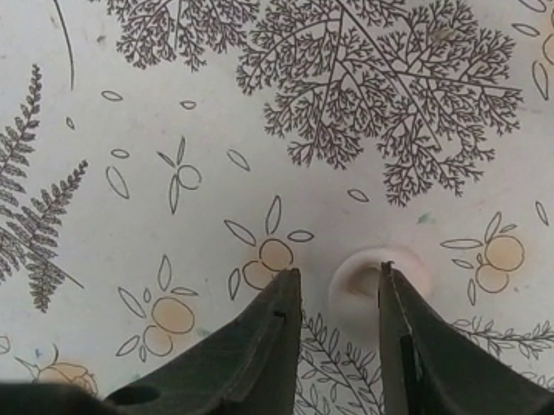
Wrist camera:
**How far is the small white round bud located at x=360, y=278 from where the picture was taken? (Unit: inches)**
6.4 in

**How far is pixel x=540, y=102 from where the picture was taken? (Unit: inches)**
5.6 in

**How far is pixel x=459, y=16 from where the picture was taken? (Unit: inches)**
5.6 in

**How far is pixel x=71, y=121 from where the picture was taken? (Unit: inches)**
6.8 in

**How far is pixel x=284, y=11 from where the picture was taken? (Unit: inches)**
5.9 in

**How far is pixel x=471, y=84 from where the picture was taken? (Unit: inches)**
5.7 in

